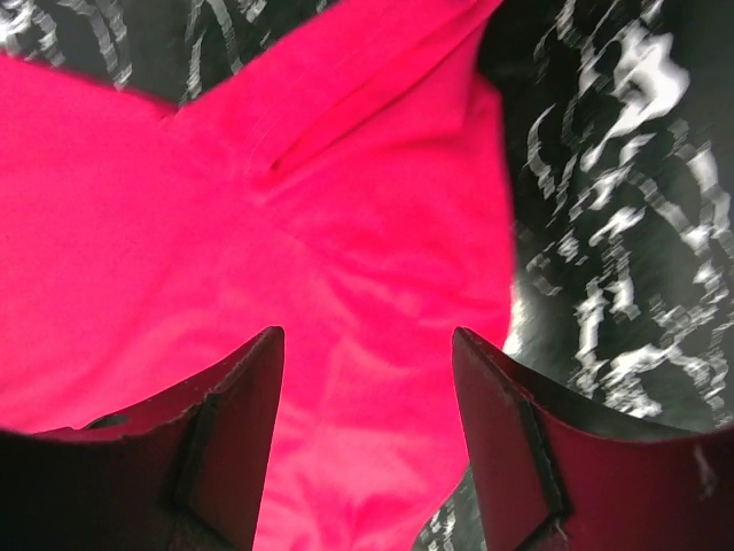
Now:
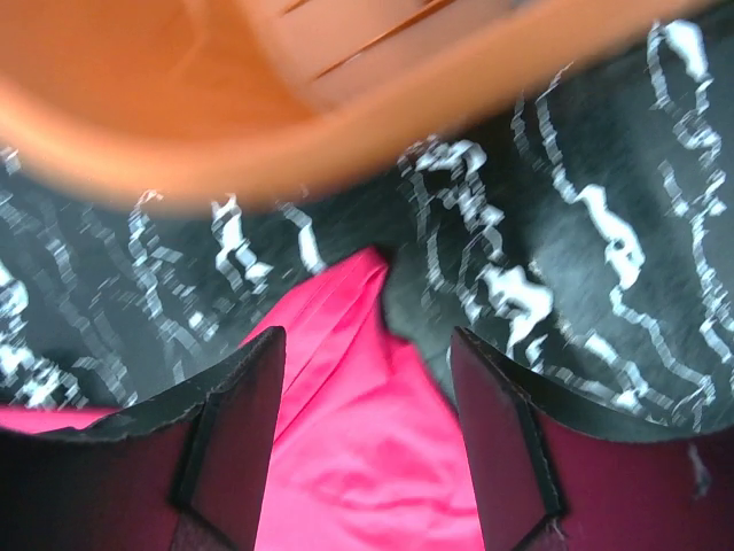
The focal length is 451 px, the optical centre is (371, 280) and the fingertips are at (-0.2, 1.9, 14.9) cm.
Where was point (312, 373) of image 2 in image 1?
[369, 95]
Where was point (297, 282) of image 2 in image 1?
out of view
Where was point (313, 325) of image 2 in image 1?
[396, 29]
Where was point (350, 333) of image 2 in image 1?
[438, 54]
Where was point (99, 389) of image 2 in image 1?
[84, 49]
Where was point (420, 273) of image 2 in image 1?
[548, 10]
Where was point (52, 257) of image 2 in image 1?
out of view
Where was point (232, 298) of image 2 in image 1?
out of view
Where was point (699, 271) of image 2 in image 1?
out of view
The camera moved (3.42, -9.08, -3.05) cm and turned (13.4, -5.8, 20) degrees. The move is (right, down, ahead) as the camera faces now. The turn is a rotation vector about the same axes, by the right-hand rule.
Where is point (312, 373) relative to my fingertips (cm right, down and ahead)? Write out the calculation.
Match in image 1: (369, 95)
Lens distortion: small
With the camera's turn undone = (369, 95) rotated by (-13.4, 5.8, -20) degrees = (371, 211)
Shift in y = 211 − 373 = -162 px
Pixels from centre = 211 − 280 = -69 px
Depth = (focal length × move down − pixels from centre × move ahead) / shift = (451 × (-9.08) − (-69) × (-3.05)) / (-162) = (-4095.08 − 210.45) / (-162) = -4305.53 / (-162) = 26.6 cm
Right of the camera = (x − centre x) × depth / focal length = (312 − 371) × 26.6 / 451 = -3.5 cm
Down from the camera = (y − centre y) × depth / focal length = (373 − 280) × 26.6 / 451 = 5.5 cm
Offset = (right, down, depth) − fingertips = (-3.5, 5.5, 26.6) − (-0.2, 1.9, 14.9) = (-3.3, 3.6, 11.7) cm
Between the fingers? no
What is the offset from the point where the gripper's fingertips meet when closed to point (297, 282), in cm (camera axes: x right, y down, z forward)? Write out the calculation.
Match in image 1: out of view, so can't triangulate
Depth by eye ≈ 26.1 cm
Right of the camera = (x − centre x) × depth / focal length = (297 − 371) × 26.1 / 451 = -4.3 cm
Down from the camera = (y − centre y) × depth / focal length = (282 − 280) × 26.1 / 451 = 0.1 cm
Offset = (right, down, depth) − fingertips = (-4.3, 0.1, 26.1) − (-0.2, 1.9, 14.9) = (-4.1, -1.8, 11.2) cm
Between the fingers? no
